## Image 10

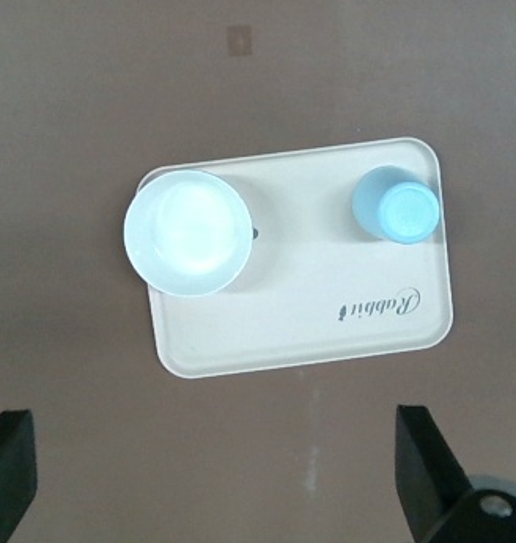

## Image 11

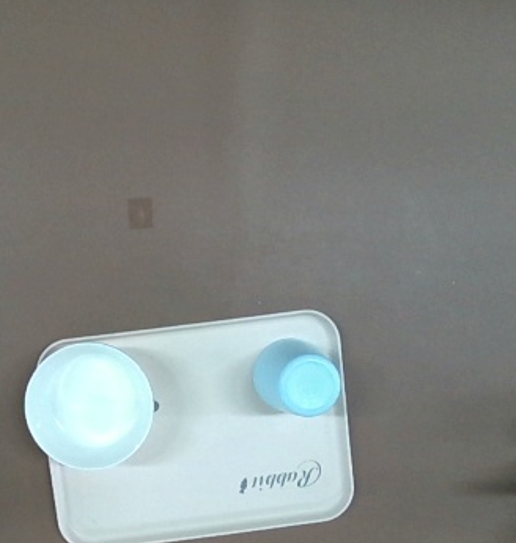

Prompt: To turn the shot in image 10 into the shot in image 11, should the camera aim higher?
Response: Yes

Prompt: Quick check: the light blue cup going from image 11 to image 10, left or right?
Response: Right

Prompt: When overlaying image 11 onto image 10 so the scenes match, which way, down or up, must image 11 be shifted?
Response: Up

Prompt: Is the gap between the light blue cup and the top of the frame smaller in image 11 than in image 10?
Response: No

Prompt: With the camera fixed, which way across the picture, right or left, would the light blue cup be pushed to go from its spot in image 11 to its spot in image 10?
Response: Right

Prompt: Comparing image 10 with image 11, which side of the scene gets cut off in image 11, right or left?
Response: Left

